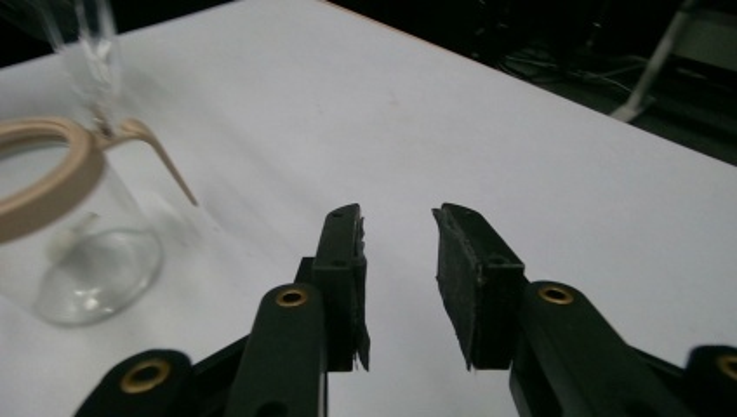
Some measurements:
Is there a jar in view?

Yes

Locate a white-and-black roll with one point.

Can't see any white-and-black roll

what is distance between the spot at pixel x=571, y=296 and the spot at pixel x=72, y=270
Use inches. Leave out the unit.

8.9

